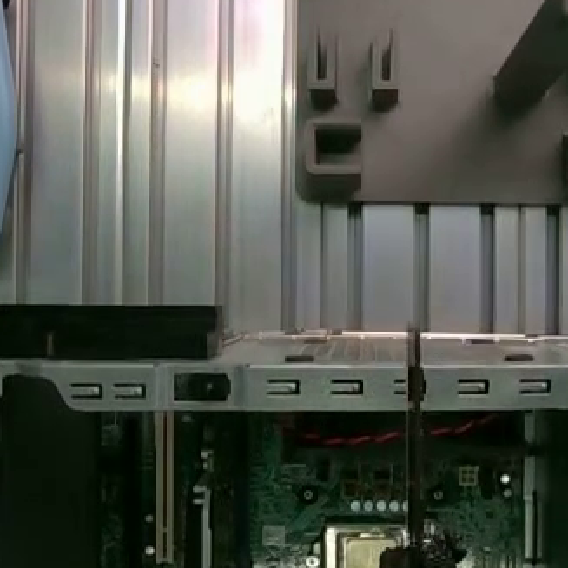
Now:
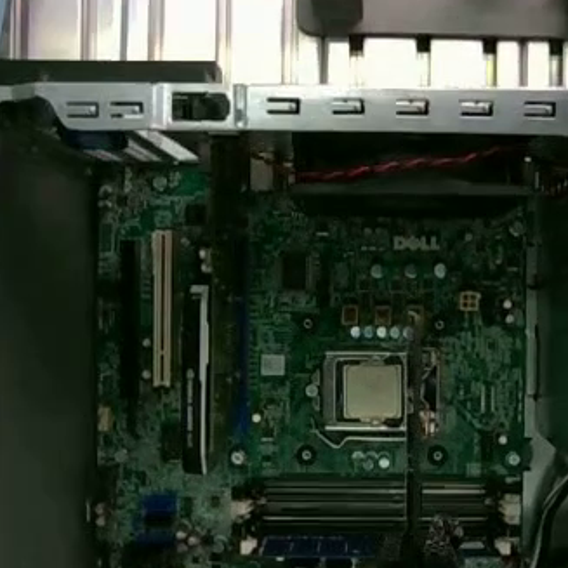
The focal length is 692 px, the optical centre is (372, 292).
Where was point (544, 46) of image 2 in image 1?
[541, 210]
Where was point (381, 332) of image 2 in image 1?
[380, 506]
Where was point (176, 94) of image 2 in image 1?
[177, 375]
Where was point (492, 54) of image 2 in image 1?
[490, 217]
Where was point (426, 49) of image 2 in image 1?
[424, 212]
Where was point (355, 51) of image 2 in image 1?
[353, 216]
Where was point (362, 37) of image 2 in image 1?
[360, 204]
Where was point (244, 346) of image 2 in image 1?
[245, 522]
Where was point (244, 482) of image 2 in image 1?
out of view
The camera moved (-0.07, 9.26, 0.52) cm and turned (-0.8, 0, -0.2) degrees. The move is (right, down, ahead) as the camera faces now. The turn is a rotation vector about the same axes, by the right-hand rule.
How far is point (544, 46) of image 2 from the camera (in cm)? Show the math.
Match in image 1: (541, 210)
Lens distortion: small
Without the rotation = (541, 210) rotated by (0.8, 0, 0.2) degrees = (542, 201)
Parallax in y = 201 − 46 = 155 px
Pixels from centre = 201 − 292 = -91 px
Depth = (focal length × move down − pixels from centre × move ahead) ÷ parallax = (692 × 9.26 − (-91) × 0.52) ÷ 155 = (6407.92 − (-47.32)) ÷ 155 = 6455.24 ÷ 155 = 41.6 cm
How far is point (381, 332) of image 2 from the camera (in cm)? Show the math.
Match in image 1: (380, 506)
Lens distortion: small
Without the rotation = (380, 506) rotated by (0.8, 0, 0.2) degrees = (379, 495)
Parallax in y = 495 − 332 = 163 px
Pixels from centre = 495 − 292 = 203 px
Depth = (focal length × move down − pixels from centre × move ahead) ÷ parallax = (692 × 9.26 − 203 × 0.52) ÷ 163 = (6407.92 − 105.56) ÷ 163 = 6302.36 ÷ 163 = 38.7 cm
